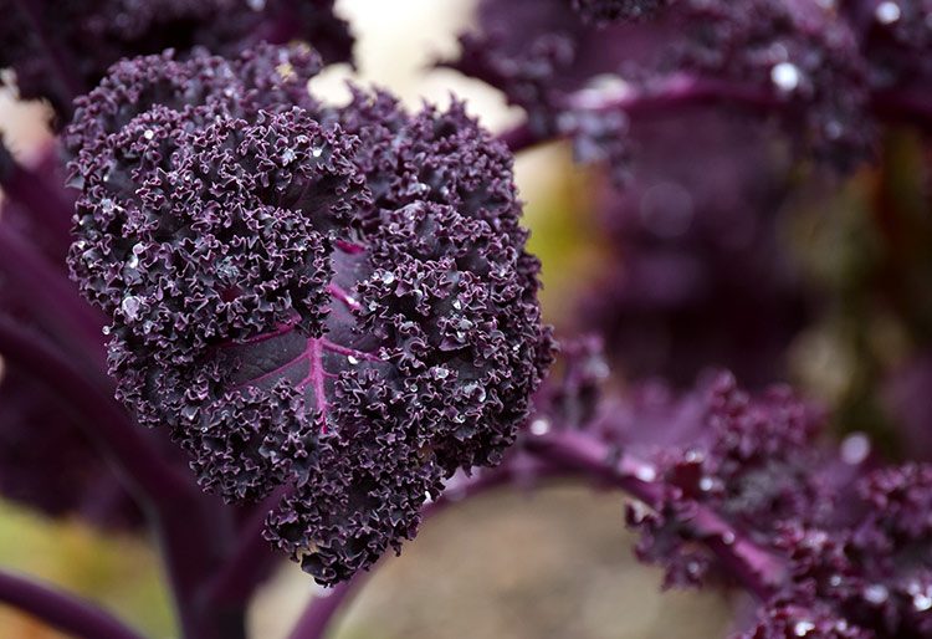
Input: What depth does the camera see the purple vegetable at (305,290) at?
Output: 52.8 cm.
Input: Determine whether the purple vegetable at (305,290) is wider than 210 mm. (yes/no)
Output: No.
